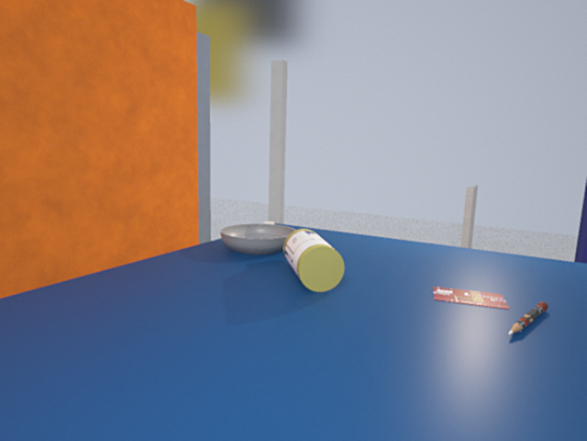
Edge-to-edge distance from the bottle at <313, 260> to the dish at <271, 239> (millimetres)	15
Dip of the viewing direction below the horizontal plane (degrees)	10
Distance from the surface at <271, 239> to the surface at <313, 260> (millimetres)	178
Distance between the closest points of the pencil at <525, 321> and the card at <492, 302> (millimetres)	24
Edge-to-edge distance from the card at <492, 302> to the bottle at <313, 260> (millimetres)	117
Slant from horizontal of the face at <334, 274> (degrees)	90
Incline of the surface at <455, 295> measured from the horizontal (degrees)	0
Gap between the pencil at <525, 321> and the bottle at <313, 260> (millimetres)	199
